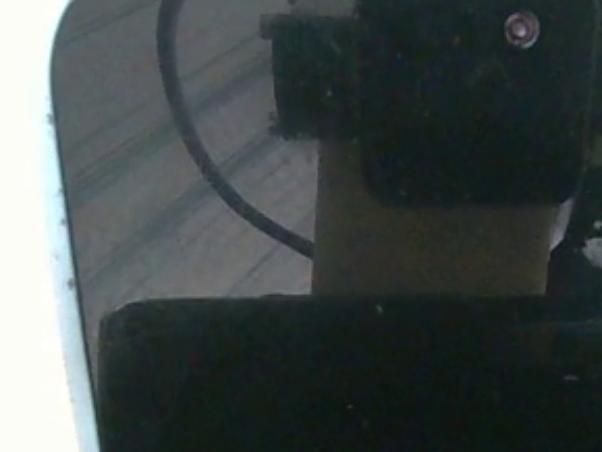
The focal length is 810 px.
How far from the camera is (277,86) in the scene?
3.03 inches

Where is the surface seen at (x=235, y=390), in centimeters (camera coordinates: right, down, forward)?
(-0.6, 1.6, 8.1)

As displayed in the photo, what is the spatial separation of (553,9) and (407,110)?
0.016 metres

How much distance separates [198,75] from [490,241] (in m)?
0.031

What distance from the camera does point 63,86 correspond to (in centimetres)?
8.0

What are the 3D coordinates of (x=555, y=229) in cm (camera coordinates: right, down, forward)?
(2.4, 0.0, 7.4)

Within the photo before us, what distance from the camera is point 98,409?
8.3 cm

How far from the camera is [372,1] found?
7.5 cm

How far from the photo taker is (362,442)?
8.0cm

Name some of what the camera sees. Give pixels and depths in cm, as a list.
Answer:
- phone [441,341]: 7.7 cm

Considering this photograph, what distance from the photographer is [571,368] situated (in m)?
0.075

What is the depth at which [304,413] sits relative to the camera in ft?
0.263

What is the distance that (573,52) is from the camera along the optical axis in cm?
7.2
